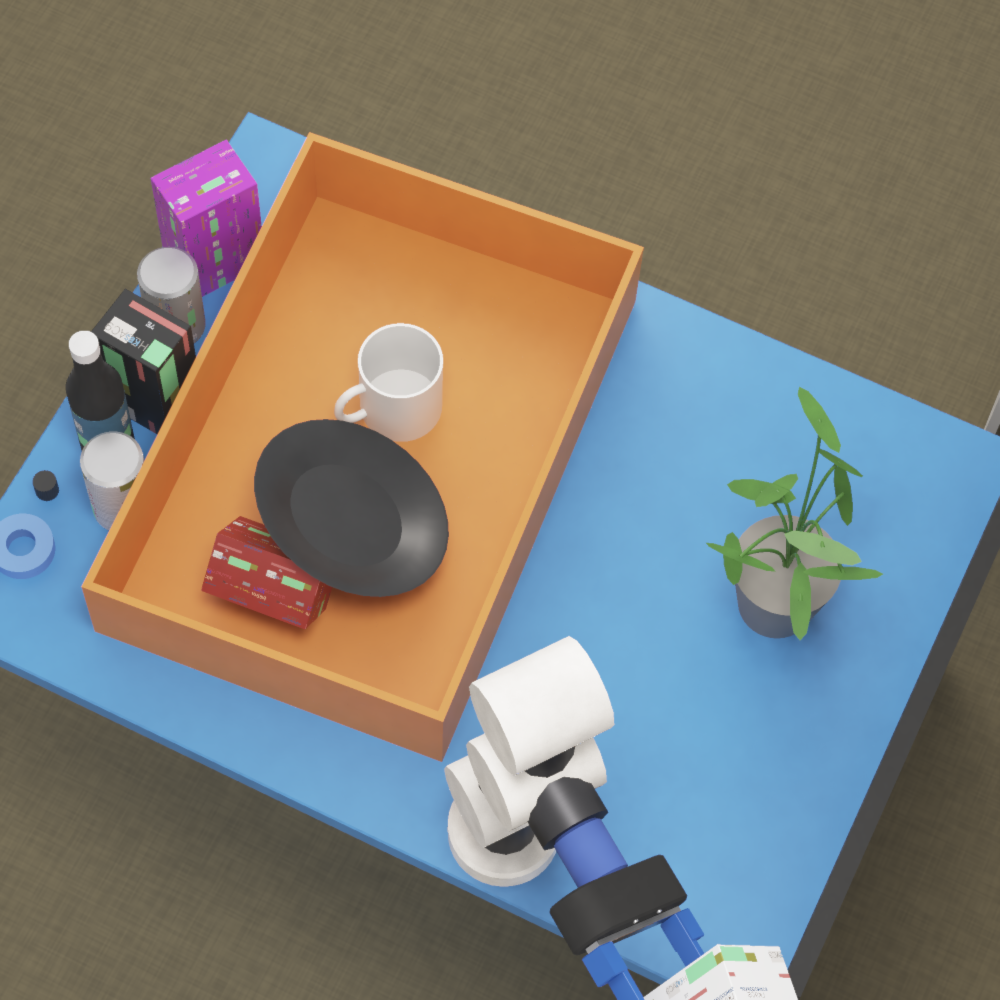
Prompt: Give the depth of the mug at (397, 383) relative to the camera. Report lengths in meters.
Response: 2.89 m

Prompt: Where along the depth axis is the can at (110, 473), counting from the camera? Report lengths in meters.
Response: 2.70 m

Prompt: depth check: the spot at pixel (729, 576) vs the spot at pixel (334, 72), which is farther
Response: the spot at pixel (334, 72)

Prompt: Which is at less depth: the spot at pixel (272, 639) or the spot at pixel (742, 130)?
Response: the spot at pixel (272, 639)

Prompt: 5 m: is the plate at (351, 507) farther than that from the camera?
Response: no

